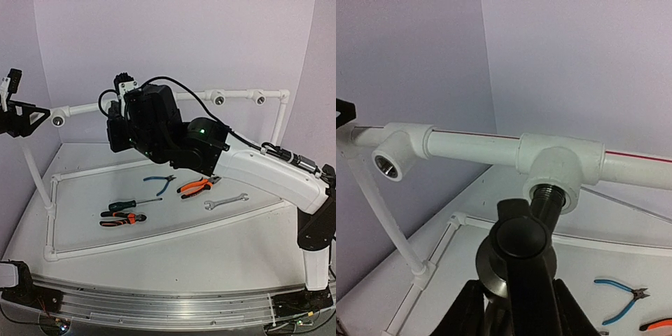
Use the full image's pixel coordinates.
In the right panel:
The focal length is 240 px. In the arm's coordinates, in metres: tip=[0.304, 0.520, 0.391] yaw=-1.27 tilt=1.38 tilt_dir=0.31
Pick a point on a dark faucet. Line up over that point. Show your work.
Dark faucet: at (526, 245)
Spot straight below the gripper: (516, 291)
Error right in the picture ≈ 0.006 m
Error up in the picture ≈ 0.005 m
Picture right, in the arm's axes = (cos(yaw), sin(yaw)) = (cos(-1.27), sin(-1.27)) = (0.296, -0.955)
Picture up, in the arm's axes = (-sin(yaw), cos(yaw)) = (0.955, 0.296)
Move = error right × picture right + error up × picture up = 0.006 × (0.296, -0.955) + 0.005 × (0.955, 0.296) = (0.007, -0.004) m
New position = tip + move = (0.304, 0.520) + (0.007, -0.004) = (0.311, 0.516) m
Length of the move = √(0.007² + (-0.004)²) = 0.008 m
Lined up to begin with (within 0.02 m)? 0.008 < 0.02, so yes
